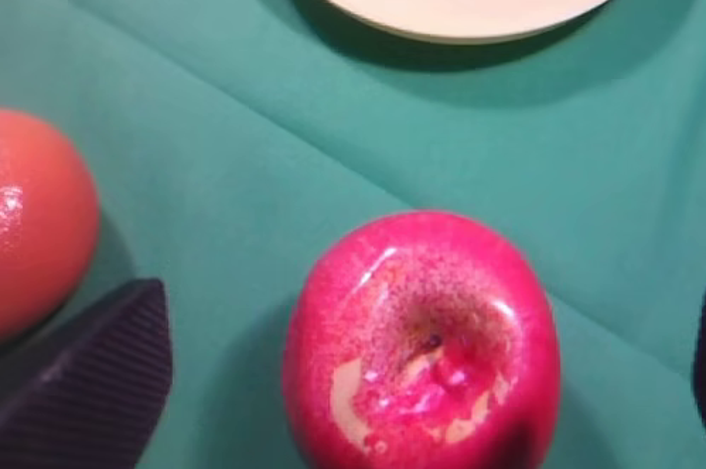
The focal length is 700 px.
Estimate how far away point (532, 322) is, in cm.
17.2
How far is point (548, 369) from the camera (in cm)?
17.1
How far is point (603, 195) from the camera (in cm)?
25.7
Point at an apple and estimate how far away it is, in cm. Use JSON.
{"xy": [422, 352], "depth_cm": 16.8}
